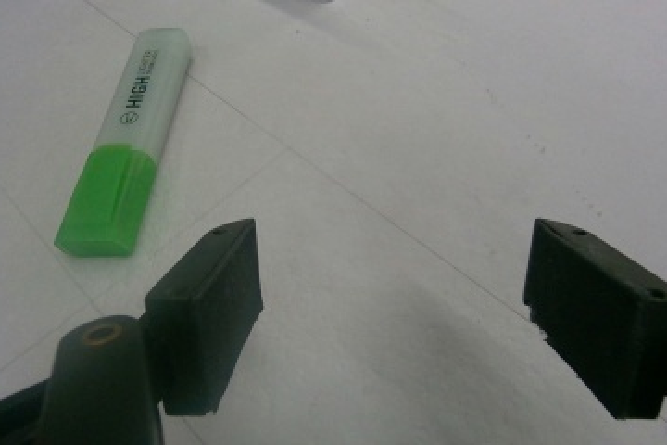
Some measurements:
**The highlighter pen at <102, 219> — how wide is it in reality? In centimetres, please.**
~2.4cm

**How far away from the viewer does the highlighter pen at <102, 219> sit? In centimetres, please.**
~13.9cm

